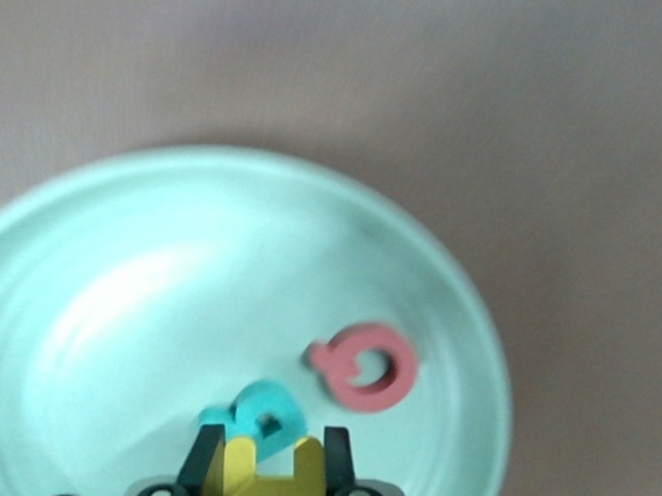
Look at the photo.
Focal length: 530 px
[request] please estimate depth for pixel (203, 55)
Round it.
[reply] From the viewpoint of this photo, pixel (203, 55) is 17 cm away.
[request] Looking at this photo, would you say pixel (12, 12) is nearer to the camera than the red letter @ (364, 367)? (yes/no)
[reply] yes
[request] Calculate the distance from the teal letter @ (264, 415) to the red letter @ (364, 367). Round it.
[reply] As the crow flies, the teal letter @ (264, 415) to the red letter @ (364, 367) is 4 cm.
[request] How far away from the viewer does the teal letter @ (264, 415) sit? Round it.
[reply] The camera is separated from the teal letter @ (264, 415) by 19 cm.
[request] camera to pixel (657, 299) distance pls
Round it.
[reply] The picture puts pixel (657, 299) at a depth of 21 cm.
